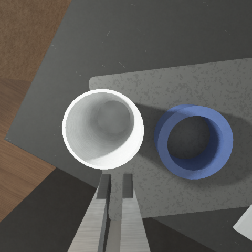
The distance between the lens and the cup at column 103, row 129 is 31.2 cm.
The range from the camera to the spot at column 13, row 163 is 118.2 cm.
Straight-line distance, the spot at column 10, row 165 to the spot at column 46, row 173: 21.2 cm.
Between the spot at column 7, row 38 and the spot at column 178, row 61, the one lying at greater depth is the spot at column 7, row 38.
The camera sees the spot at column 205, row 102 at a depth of 30.3 cm.
